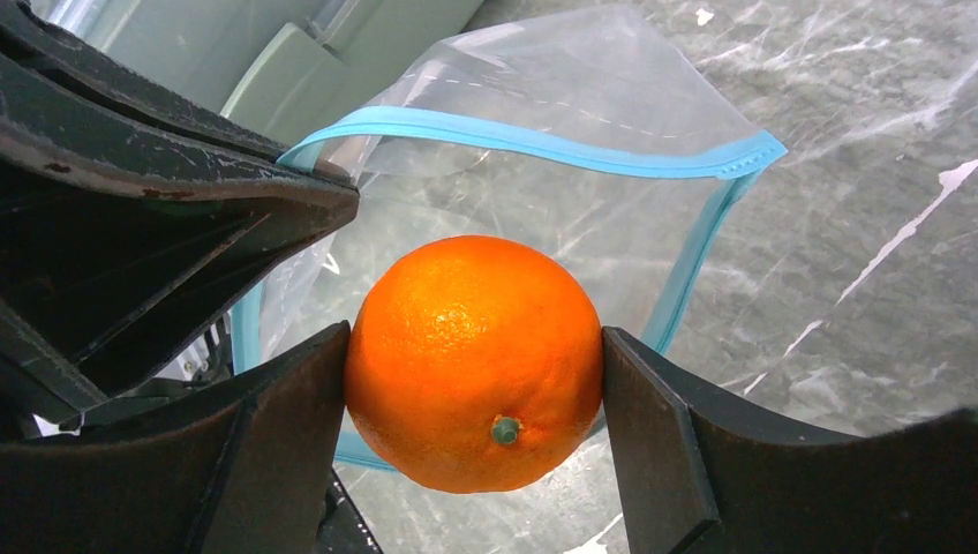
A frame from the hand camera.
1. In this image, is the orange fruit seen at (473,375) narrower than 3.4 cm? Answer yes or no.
No
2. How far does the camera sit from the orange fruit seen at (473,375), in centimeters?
12 cm
